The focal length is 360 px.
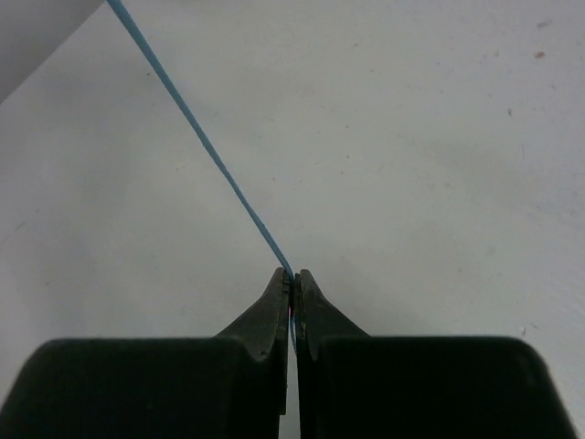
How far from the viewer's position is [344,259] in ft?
0.702

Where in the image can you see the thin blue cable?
(211, 151)

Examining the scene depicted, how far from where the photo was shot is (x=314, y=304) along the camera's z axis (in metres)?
0.102

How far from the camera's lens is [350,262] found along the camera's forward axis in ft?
0.693

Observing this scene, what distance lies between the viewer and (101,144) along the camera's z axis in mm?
359

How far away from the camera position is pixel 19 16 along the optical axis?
1.755 ft

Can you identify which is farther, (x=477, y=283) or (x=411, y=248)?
(x=411, y=248)

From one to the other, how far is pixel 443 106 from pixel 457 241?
0.096 meters

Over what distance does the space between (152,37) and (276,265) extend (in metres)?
0.346

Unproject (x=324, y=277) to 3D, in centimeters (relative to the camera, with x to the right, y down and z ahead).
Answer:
(1.9, 3.2, 21.3)

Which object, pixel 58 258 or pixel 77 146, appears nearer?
pixel 58 258

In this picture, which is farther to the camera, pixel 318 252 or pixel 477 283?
pixel 318 252

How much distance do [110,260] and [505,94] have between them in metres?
0.306

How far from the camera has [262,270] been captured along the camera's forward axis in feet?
0.756

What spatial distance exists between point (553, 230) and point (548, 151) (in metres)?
0.048

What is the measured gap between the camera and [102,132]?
0.369 m

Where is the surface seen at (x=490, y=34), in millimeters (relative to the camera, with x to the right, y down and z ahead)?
(138, -132, 244)

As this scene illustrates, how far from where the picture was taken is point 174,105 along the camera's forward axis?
0.343 m
